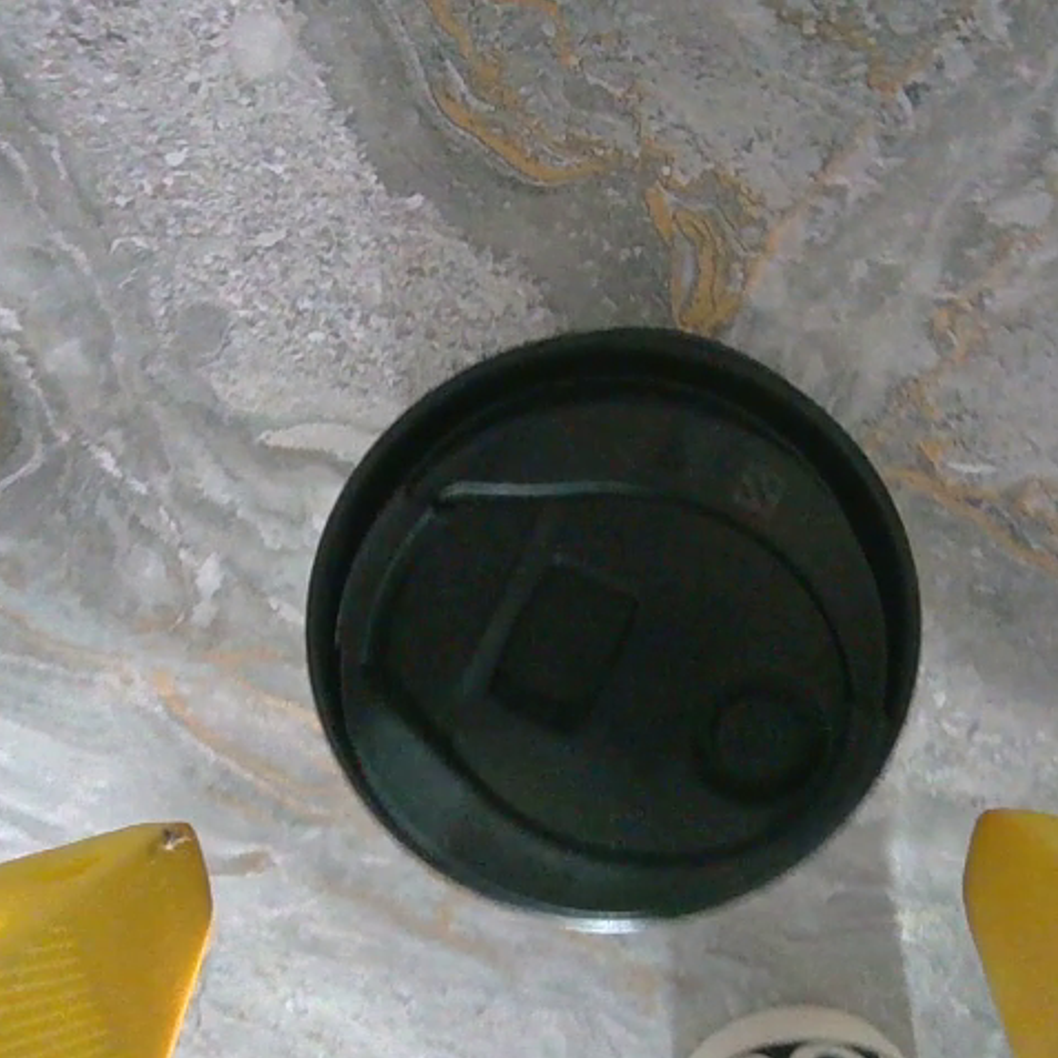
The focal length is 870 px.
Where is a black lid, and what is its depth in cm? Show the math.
Location: (615, 597)
Edge pixels: (402, 839), (826, 416)
Apparent span = sqrt((826 - 402)**2 + (839 - 416)**2) = 599 px
Physical span ~ 8.4 cm
Depth = focal length * physical span / apparent span = 870 * 8.4 / 599 = 12.2 cm
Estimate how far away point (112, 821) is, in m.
0.20
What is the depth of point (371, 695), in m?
0.12
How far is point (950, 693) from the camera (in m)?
0.19
